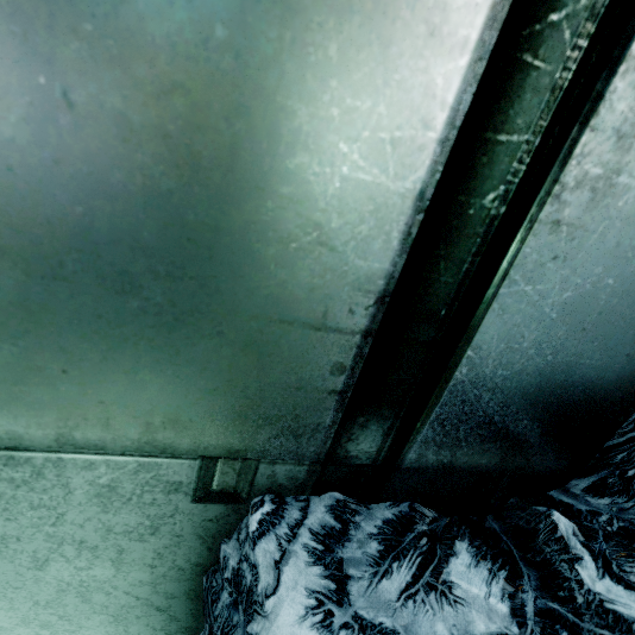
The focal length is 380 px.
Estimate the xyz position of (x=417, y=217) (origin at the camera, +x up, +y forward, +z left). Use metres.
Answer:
(0.19, 0.71, -0.18)

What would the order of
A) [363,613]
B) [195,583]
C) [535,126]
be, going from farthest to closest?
[195,583], [363,613], [535,126]

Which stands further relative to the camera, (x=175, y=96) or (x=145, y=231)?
(x=145, y=231)

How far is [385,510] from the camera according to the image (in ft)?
3.62

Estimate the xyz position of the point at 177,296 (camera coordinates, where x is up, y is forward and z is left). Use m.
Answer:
(0.04, 0.69, 0.26)

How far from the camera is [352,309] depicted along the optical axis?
0.78 meters

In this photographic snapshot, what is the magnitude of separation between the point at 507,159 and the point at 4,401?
1051 mm

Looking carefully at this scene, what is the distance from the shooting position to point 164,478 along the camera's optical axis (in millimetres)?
909

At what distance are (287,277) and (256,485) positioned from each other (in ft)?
1.92

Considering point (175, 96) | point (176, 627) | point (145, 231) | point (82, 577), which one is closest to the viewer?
point (175, 96)

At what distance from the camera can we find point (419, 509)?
1.15 meters

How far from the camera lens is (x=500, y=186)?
28.2 inches

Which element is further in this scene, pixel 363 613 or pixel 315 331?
pixel 363 613

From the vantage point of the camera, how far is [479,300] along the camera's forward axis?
2.72 feet

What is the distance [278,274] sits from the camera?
0.71m

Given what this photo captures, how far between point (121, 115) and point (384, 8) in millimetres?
411

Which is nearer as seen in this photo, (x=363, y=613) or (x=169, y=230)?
(x=169, y=230)

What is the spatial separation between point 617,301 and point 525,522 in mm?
650

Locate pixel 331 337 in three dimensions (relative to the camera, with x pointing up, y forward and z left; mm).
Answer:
(-40, 805, -27)

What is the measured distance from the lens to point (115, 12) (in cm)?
48

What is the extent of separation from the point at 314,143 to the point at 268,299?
0.29m

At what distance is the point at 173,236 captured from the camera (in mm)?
632

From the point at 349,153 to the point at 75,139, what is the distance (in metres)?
0.42
